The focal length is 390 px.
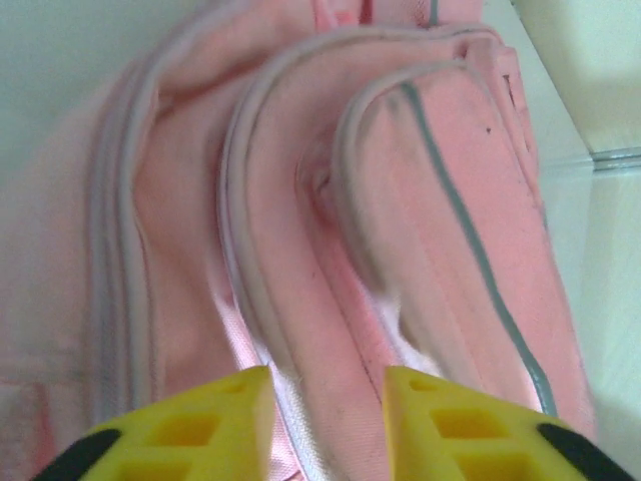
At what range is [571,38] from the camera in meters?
0.52

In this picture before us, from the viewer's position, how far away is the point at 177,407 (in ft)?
0.23

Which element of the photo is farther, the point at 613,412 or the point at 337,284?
the point at 613,412

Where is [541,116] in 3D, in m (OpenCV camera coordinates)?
(0.302, -0.167, 0.536)

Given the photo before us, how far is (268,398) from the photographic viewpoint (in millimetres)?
85

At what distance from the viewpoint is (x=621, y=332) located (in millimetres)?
662

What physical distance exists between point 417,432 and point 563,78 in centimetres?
68.4

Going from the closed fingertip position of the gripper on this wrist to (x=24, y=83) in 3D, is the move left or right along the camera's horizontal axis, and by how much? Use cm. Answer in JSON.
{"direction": "left", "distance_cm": 11.4}

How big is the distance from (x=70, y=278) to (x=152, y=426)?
0.05 meters

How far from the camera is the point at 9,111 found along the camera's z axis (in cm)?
14.4

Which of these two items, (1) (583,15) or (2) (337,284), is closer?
(2) (337,284)

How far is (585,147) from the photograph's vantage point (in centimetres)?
69.0

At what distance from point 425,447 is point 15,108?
0.17 meters

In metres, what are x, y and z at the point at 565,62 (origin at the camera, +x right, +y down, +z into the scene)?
(0.349, -0.251, 0.558)

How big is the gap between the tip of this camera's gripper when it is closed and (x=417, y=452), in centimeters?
3.6

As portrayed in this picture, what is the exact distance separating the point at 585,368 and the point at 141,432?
810mm

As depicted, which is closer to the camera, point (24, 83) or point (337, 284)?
point (337, 284)

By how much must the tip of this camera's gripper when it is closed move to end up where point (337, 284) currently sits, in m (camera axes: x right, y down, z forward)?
(0.003, -0.022, 0.020)

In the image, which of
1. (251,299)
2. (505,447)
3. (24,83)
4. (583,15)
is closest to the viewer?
(505,447)

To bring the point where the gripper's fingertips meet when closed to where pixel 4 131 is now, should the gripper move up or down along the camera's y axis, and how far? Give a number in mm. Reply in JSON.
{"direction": "up", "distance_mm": 73}

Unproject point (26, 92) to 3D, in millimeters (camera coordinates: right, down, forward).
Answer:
(-112, -55, 148)

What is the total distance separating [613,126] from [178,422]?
814 millimetres

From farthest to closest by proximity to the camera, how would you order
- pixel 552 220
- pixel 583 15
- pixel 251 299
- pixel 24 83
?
1. pixel 552 220
2. pixel 583 15
3. pixel 24 83
4. pixel 251 299

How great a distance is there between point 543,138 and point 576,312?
12.48 inches

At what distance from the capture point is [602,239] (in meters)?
0.72

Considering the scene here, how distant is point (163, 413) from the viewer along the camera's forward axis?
69 millimetres

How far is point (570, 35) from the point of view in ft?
1.70
